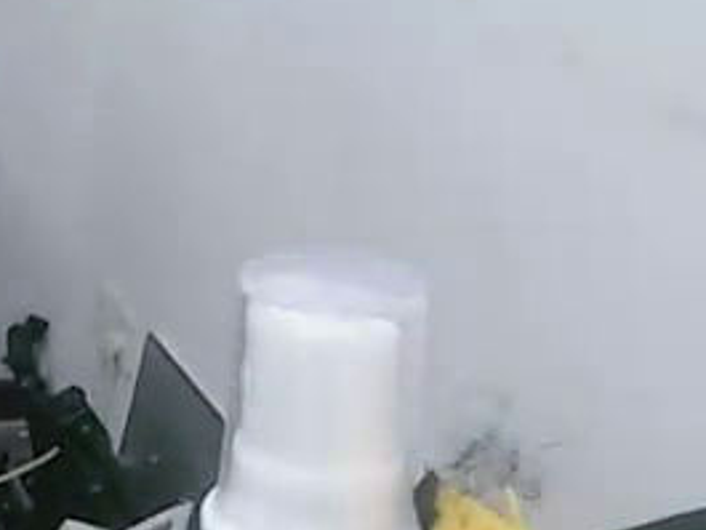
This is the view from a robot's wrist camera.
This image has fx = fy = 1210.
Q: How much distance separates the camera from the point at (161,27)? Round it. Spell it out.
A: one hundred seventy-five centimetres
Q: How much distance separates the camera from the point at (523,267)? Round it. Spell it out.
A: one hundred seven centimetres
Q: How much distance separates the camera from the point at (507,360)? Round it. Spell it out.
A: one hundred eight centimetres
Q: How much distance separates the camera from the point at (523,222)? Round it. Spell it out.
A: one hundred seven centimetres
Q: How much distance separates the camera from the point at (520,150)? Round it. Spell it out.
A: one hundred seven centimetres
